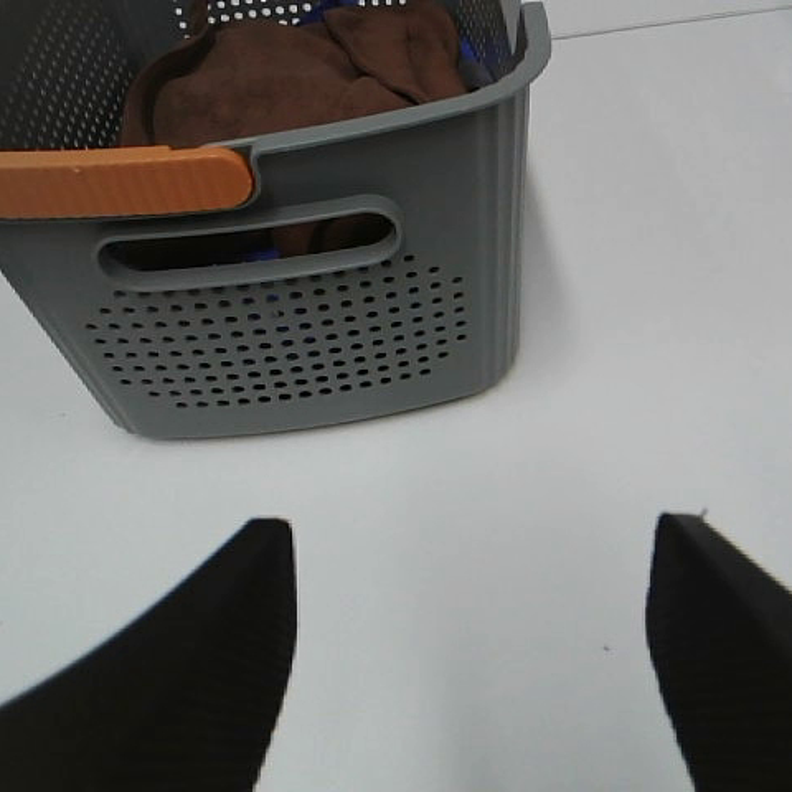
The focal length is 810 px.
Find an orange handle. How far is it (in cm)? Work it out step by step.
Pixel: (93, 179)
Opposite edges: (97, 149), (99, 216)
Apparent size = √((99 − 97)² + (216 − 149)²) = 67 px
Real size ≈ 2.5 cm
Distance = focal length × real size ÷ apparent size = 810 × 2.5 ÷ 67 = 30.2 cm
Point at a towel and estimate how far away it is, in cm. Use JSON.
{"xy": [284, 75], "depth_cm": 43.1}
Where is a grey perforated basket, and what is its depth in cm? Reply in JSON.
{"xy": [307, 340], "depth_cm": 37.7}
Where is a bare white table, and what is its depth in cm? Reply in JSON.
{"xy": [769, 330], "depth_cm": 47.1}
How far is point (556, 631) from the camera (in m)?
0.364
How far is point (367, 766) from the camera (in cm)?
33.2
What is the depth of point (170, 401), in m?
0.405
